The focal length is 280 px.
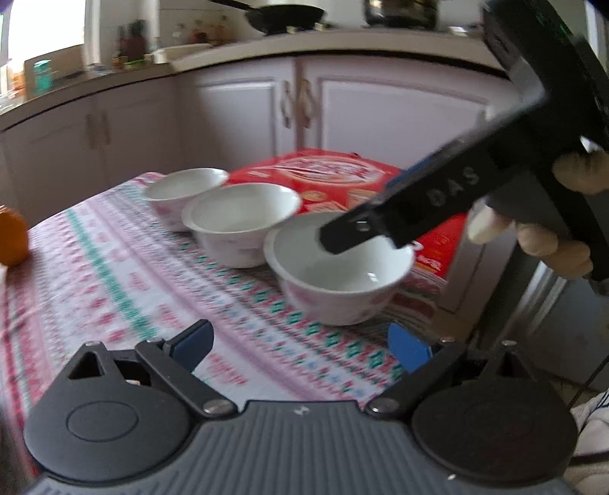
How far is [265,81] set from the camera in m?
0.738

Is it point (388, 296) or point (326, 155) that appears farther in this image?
point (326, 155)

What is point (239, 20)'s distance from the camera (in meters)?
1.125

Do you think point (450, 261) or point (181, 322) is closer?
point (181, 322)

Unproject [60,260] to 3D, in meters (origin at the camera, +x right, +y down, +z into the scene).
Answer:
(-0.324, 0.005, 0.279)

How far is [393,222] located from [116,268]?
0.294m

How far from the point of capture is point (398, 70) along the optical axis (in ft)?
1.759

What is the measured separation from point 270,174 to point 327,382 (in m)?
0.414

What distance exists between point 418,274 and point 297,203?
0.134 m

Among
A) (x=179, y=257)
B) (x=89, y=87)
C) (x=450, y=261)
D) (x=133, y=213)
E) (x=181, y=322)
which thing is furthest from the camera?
(x=89, y=87)

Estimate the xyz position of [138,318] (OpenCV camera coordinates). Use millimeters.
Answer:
(-142, 53, 214)

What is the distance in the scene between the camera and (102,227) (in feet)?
1.139

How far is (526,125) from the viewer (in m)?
0.077

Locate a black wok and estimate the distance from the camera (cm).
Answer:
(285,18), 72.8 cm

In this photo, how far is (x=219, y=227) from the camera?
0.951ft

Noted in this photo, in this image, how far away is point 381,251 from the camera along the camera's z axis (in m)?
0.225

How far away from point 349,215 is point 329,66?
0.675 meters

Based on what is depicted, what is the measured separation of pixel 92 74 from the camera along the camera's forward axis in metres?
0.893
